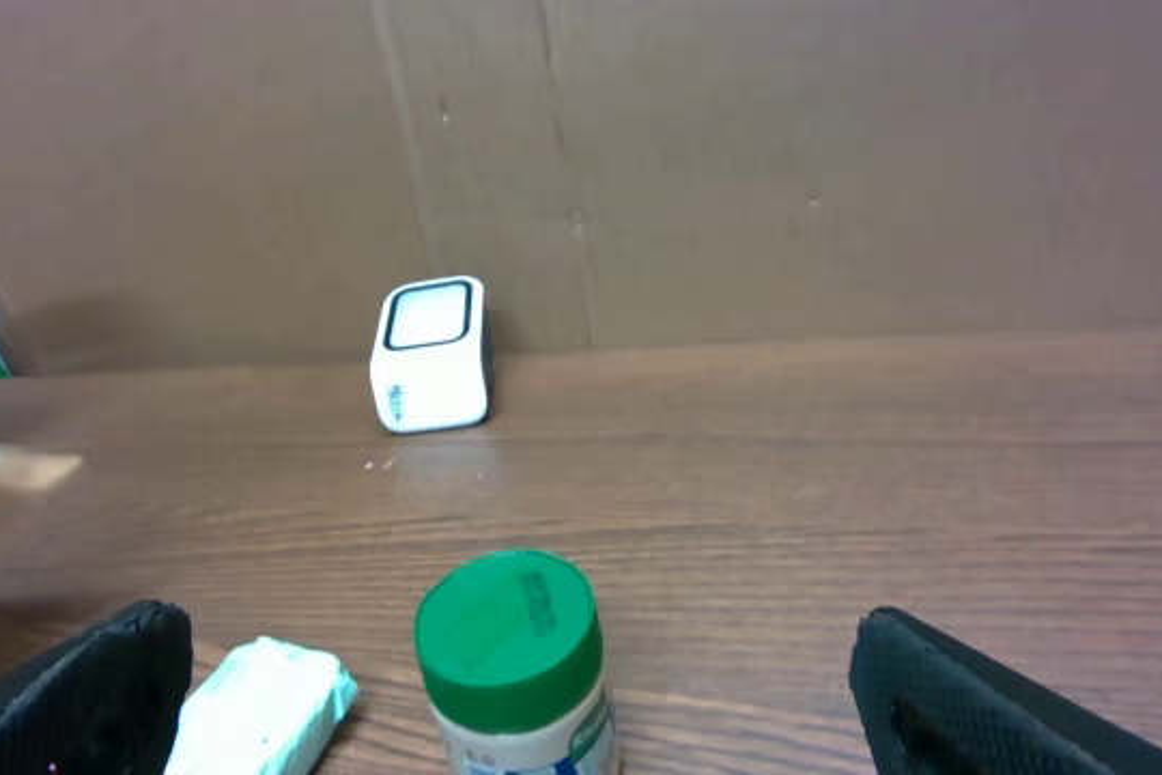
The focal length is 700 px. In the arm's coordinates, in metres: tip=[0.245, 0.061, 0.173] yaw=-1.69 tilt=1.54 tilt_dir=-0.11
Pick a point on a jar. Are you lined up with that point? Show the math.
Jar: pixel (508, 625)
Where the gripper would land if lowered straight down: below the picture
Offset right in the picture ≈ -0.024 m
Offset up in the picture ≈ 0.110 m
Picture right, in the arm's axes = (cos(yaw), sin(yaw)) = (cos(-1.69), sin(-1.69)) = (-0.119, -0.993)
Picture up, in the arm's axes = (-sin(yaw), cos(yaw)) = (0.993, -0.119)
Move = offset right × picture right + offset up × picture up = -0.024 × (-0.119, -0.993) + 0.110 × (0.993, -0.119) = (0.112, 0.011) m
New position = tip + move = (0.245, 0.061) + (0.112, 0.011) = (0.357, 0.072) m
Length of the move = √(0.112² + 0.011²) = 0.113 m
Lined up (within 0.02 m)? 0.113 ≥ 0.02, so no
